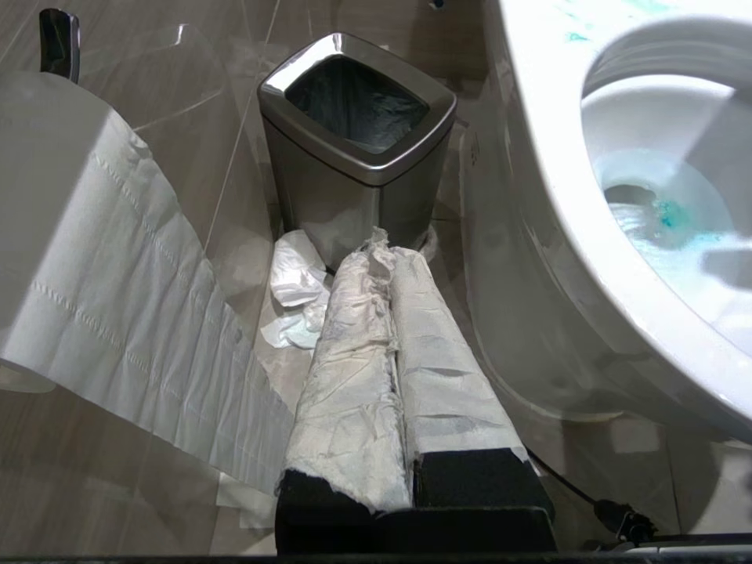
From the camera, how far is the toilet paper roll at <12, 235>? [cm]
15.5 cm
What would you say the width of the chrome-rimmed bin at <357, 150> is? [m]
0.241 m
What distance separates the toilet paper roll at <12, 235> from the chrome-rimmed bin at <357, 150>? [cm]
47.5 cm
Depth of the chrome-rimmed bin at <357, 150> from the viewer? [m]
0.592 m
